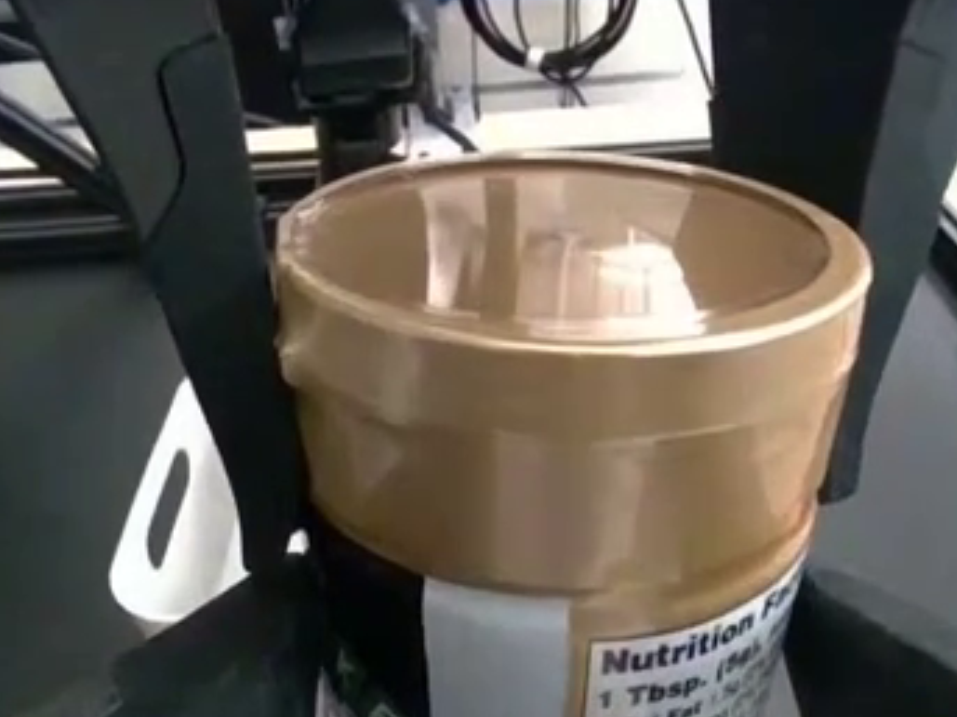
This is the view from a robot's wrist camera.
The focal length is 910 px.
Input: How far away does the tan-lidded jar at (492, 394) sit from the point where this was shot? Give it in meters. Format: JSON
Output: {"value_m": 0.071}
Input: Horizontal and vertical move so the jaws point at the tan-lidded jar at (492, 394)? Give it in meters. Format: JSON Positive means right and down.
Output: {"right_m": -0.008, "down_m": -0.034}
